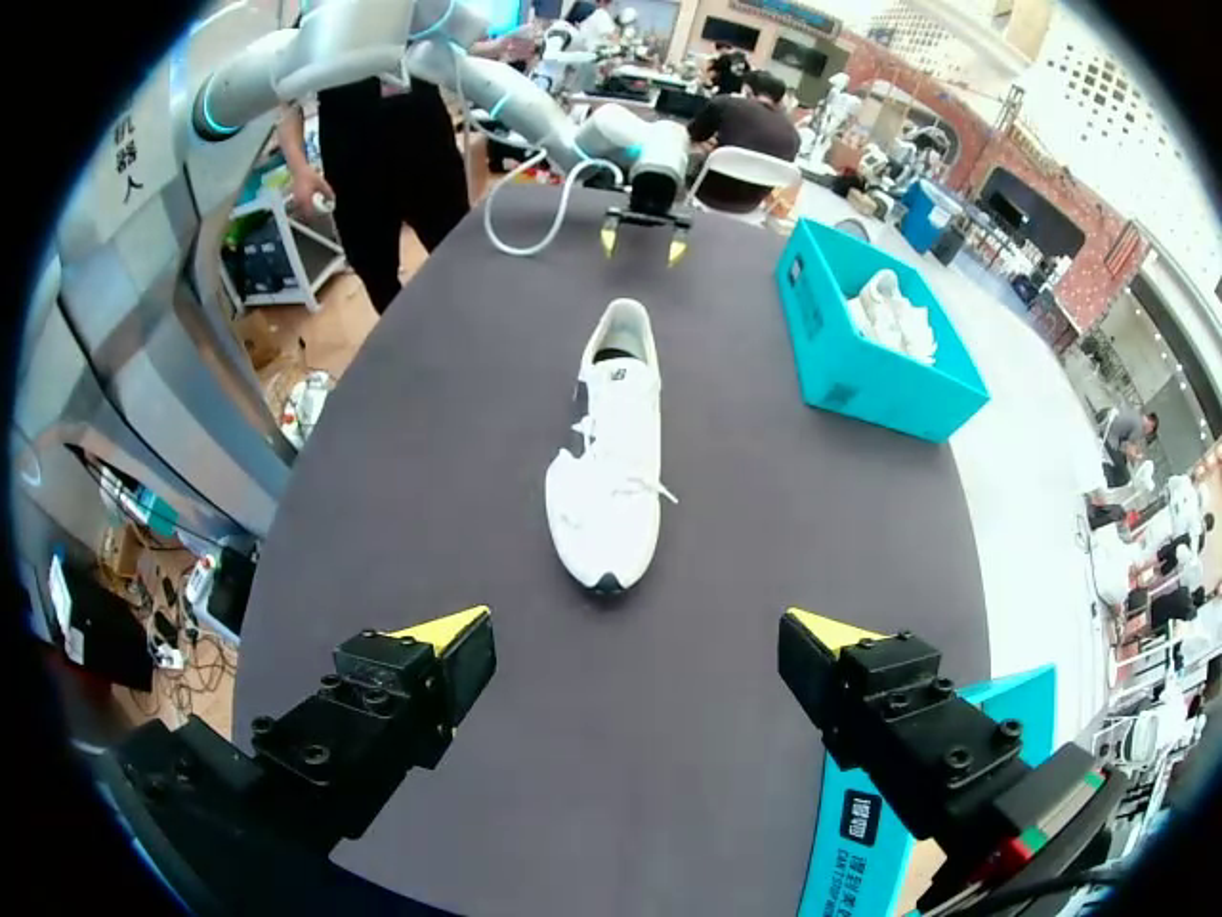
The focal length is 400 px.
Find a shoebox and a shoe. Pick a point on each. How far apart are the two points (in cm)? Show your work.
Shoebox: at (854, 377), depth: about 47.1 cm
Shoe: at (604, 488), depth: about 33.9 cm
Gap in the image plane: about 34.4 cm
Depth gap = 47.1 - 33.9 = 13.2 cm
Straight-line distance = sqrt(gap in the image plane^2 + depth gap^2) = sqrt(34.4^2 + 13.2^2) = 36.8 cm
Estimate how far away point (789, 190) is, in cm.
197.5
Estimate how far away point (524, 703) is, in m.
0.301
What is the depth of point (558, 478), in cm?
36.3
